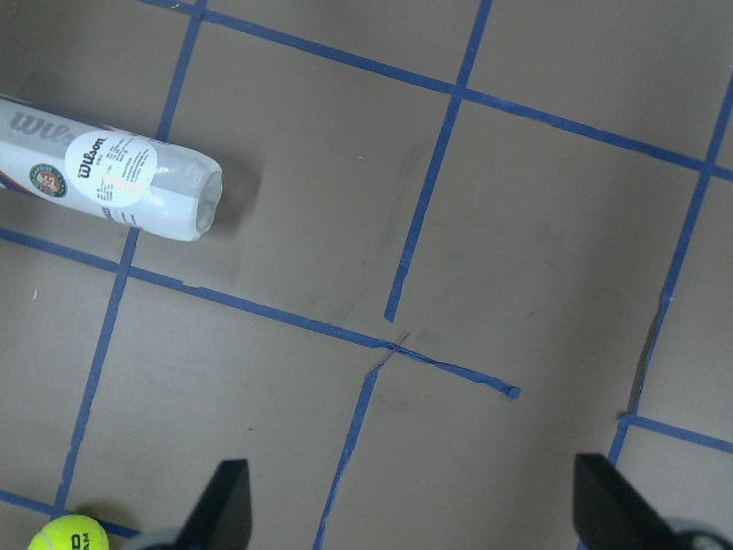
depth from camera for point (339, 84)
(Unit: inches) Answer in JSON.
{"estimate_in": 18.6}

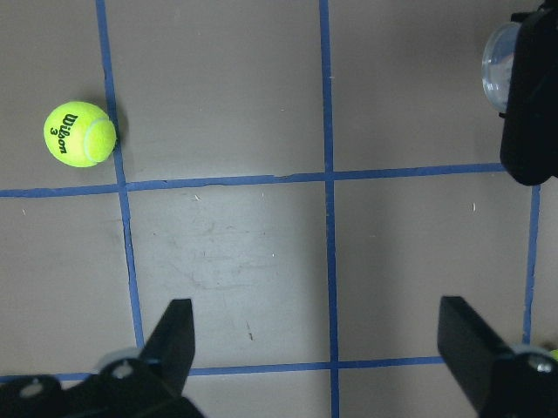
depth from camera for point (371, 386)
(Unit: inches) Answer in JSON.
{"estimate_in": 20.2}

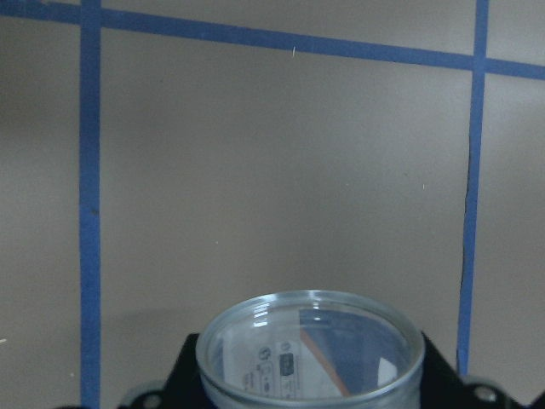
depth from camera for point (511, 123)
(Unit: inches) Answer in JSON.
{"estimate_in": 10.6}

